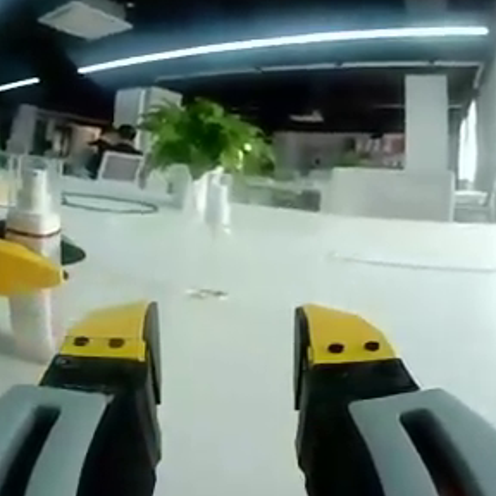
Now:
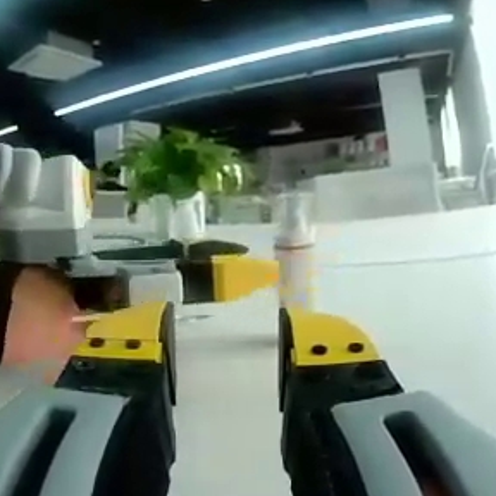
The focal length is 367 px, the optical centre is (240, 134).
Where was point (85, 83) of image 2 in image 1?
[112, 44]
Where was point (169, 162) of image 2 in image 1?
[192, 133]
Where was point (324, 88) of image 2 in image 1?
[350, 82]
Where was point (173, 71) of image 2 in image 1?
[203, 43]
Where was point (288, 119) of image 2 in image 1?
[310, 107]
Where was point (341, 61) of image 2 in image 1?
[371, 57]
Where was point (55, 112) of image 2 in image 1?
[79, 70]
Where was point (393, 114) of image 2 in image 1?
[414, 118]
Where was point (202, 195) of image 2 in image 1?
[222, 170]
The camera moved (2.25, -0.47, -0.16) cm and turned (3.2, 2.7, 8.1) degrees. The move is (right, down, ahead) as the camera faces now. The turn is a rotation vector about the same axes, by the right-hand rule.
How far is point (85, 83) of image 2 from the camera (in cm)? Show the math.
Match in image 1: (112, 44)
Lens distortion: too large to triangulate
Depth by eye ≈ 443.7 cm
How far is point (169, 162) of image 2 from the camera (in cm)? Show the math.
Match in image 1: (192, 133)
Lens distortion: small
Corrected for the turn = (192, 133) rotated by (-3.2, -2.7, -8.1) degrees = (176, 162)
Shift in x = 176 − 169 = 7 px, too small to triangulate
Depth by eye ≈ 94.5 cm
